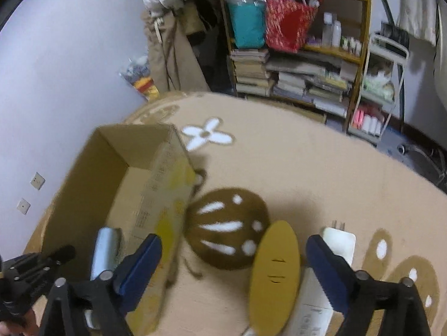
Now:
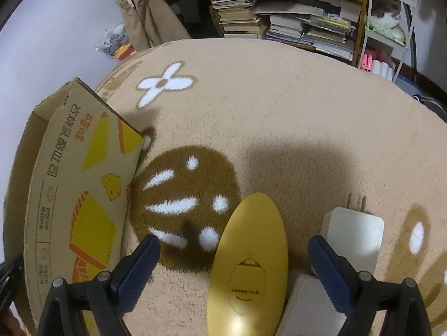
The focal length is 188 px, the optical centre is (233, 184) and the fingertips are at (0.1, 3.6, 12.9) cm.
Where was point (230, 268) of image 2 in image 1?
[265, 263]
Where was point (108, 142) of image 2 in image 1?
[181, 175]
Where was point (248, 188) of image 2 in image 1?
[275, 217]
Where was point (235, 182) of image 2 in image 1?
[266, 213]
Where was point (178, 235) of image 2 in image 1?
[228, 245]
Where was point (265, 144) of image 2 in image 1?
[285, 191]
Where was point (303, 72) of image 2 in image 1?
[310, 142]
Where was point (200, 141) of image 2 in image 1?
[242, 185]
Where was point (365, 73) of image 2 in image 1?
[354, 139]
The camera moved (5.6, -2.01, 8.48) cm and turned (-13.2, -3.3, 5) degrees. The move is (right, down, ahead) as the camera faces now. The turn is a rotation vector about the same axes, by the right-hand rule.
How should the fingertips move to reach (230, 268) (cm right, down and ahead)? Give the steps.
Match in image 1: (265, 263)
Lens distortion: small
Corrected for the turn = (265, 263) rotated by (13.2, 3.3, -5) degrees = (278, 213)
Shift in y = 213 − 268 = -55 px
Pixels from centre = 213 − 184 = 29 px
Depth = (focal length × move down − pixels from centre × move ahead) / shift = (188 × (-2.01) − 29 × 8.48) / (-55) = (-377.88 − 245.92) / (-55) = -623.8 / (-55) = 11.3 cm
Right of the camera ≈ -0.2 cm
Down from the camera ≈ 5.5 cm
From the fingertips = (right, down, depth) − fingertips = (-0.2, 5.5, 11.3) − (0.1, 3.6, 12.9) = (-0.3, 1.9, -1.6) cm
Between the fingers? maybe
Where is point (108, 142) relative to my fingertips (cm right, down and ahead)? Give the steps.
Match in image 1: (181, 175)
Lens distortion: too large to triangulate
Depth ≈ 13.4 cm
Right of the camera ≈ -11.0 cm
Down from the camera ≈ -3.6 cm
From the fingertips = (right, down, depth) − fingertips = (-11.0, -3.6, 13.4) − (0.1, 3.6, 12.9) = (-11.1, -7.2, 0.5) cm
Between the fingers? no
